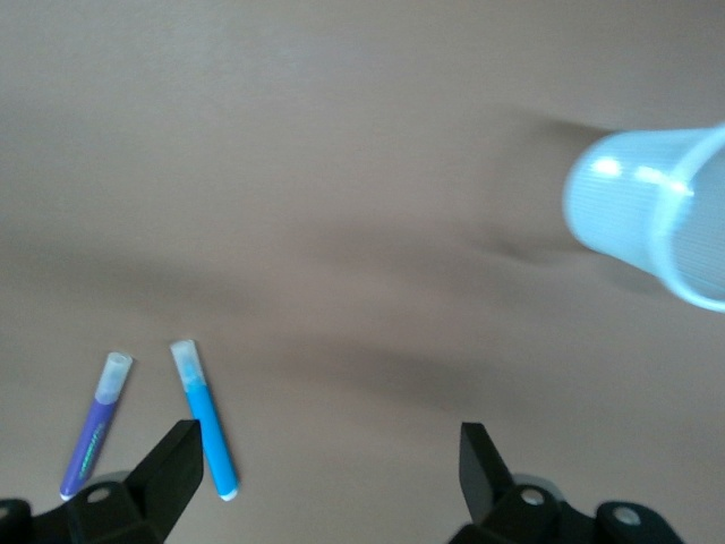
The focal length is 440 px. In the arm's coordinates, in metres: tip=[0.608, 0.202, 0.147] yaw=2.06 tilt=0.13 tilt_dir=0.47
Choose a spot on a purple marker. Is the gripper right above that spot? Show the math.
Purple marker: at (117, 367)
Going straight down, the gripper lands at: (347, 307)
Offset right in the image ≈ -0.166 m
Offset up in the image ≈ -0.041 m
Image right, in the arm's axes = (cos(yaw), sin(yaw)) = (cos(2.06), sin(2.06)) = (-0.470, 0.883)
Image up, in the arm's axes = (-sin(yaw), cos(yaw)) = (-0.883, -0.470)
Move = offset right × image right + offset up × image up = -0.166 × (-0.470, 0.883) + (-0.041) × (-0.883, -0.470) = (0.114, -0.127) m
New position = tip + move = (0.608, 0.202) + (0.114, -0.127) = (0.722, 0.075) m
Length of the move = √(0.114² + (-0.127)²) = 0.171 m
Lined up (within 0.02 m)? 0.171 ≥ 0.02, so no
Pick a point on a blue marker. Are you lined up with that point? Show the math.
Blue marker: at (185, 354)
Going straight down, the gripper lands at: (347, 307)
Offset right in the image ≈ -0.117 m
Offset up in the image ≈ -0.032 m
Image right, in the arm's axes = (cos(yaw), sin(yaw)) = (cos(2.06), sin(2.06)) = (-0.470, 0.883)
Image up, in the arm's axes = (-sin(yaw), cos(yaw)) = (-0.883, -0.470)
Move = offset right × image right + offset up × image up = -0.117 × (-0.470, 0.883) + (-0.032) × (-0.883, -0.470) = (0.083, -0.088) m
New position = tip + move = (0.608, 0.202) + (0.083, -0.088) = (0.691, 0.114) m
Length of the move = √(0.083² + (-0.088)²) = 0.121 m
Lined up (within 0.02 m)? 0.121 ≥ 0.02, so no
